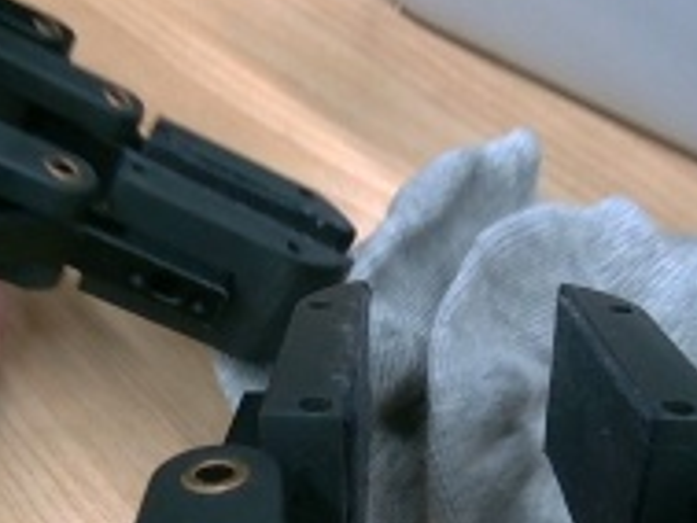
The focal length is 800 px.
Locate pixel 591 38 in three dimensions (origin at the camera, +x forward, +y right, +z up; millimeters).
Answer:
(184, 56, 51)

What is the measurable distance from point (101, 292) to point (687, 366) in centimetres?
9.2

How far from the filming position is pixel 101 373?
0.551 feet

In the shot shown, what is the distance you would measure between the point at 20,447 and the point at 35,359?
0.02m

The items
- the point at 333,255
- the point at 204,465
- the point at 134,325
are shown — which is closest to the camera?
the point at 204,465

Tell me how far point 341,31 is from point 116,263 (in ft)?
0.42

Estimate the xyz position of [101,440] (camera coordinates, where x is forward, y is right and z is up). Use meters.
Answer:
(0.158, -0.048, -0.035)

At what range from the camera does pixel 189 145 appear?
14.3cm

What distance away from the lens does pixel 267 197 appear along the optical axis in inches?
5.56

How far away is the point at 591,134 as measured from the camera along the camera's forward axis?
0.20 meters

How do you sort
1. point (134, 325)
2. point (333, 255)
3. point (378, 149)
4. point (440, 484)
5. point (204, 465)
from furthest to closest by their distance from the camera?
point (378, 149), point (134, 325), point (333, 255), point (440, 484), point (204, 465)

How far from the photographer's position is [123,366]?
6.64 inches

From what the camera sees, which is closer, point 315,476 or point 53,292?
point 315,476

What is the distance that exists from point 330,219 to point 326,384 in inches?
2.74

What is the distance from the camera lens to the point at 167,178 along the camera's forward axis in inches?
5.09

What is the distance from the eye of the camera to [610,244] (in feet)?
0.46

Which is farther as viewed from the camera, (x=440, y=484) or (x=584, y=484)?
(x=440, y=484)

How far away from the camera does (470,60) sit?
8.52 inches

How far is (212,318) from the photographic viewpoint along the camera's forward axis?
13.4cm

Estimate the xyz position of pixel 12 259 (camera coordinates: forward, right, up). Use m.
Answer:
(0.119, -0.048, 0.000)

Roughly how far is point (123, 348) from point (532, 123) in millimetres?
110

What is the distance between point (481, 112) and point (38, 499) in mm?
134

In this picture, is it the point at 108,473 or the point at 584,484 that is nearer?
the point at 584,484
